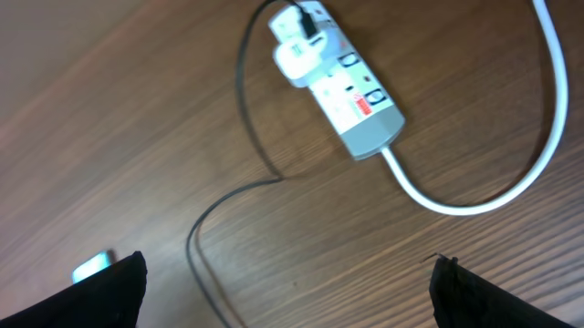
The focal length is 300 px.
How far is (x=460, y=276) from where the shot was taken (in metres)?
0.08

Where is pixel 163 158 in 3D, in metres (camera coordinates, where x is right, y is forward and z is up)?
(-0.176, 0.416, 0.006)

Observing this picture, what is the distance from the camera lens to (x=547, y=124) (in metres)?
0.28

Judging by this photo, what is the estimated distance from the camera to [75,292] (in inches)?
2.64

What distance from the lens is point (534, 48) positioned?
0.972 feet

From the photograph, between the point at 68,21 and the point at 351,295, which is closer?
the point at 351,295

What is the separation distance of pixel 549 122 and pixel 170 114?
447 millimetres

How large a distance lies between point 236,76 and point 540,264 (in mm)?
389

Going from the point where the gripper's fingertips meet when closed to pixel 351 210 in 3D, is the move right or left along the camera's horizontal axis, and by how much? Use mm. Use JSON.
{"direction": "right", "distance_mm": 69}

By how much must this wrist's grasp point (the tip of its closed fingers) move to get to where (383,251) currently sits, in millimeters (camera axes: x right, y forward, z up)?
(98, 211, -57)

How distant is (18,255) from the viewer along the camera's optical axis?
0.47 m

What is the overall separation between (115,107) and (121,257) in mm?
230

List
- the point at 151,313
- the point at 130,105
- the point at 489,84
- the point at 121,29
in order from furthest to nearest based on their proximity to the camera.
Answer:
the point at 121,29 > the point at 130,105 > the point at 151,313 > the point at 489,84

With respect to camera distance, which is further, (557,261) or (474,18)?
(474,18)

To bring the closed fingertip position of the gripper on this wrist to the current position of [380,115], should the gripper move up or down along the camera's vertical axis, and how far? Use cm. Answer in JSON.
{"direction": "up", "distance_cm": 8.5}

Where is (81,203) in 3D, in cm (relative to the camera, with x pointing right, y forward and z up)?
(-31.7, 44.9, -6.2)

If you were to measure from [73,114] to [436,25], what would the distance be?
556 mm

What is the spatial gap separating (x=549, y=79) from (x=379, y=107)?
16.4 centimetres

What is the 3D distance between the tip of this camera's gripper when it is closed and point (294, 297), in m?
0.26

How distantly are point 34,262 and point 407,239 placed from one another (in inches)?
21.51

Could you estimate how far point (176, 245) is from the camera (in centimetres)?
38.4

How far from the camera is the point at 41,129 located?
1.673 feet

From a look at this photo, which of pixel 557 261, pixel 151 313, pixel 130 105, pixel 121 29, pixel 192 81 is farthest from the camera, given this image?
pixel 121 29

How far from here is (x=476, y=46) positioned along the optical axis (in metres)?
0.31

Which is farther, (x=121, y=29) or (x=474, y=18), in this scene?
(x=121, y=29)

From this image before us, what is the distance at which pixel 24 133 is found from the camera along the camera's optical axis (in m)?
0.52

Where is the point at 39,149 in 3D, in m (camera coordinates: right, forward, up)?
(-0.426, 0.501, 0.023)
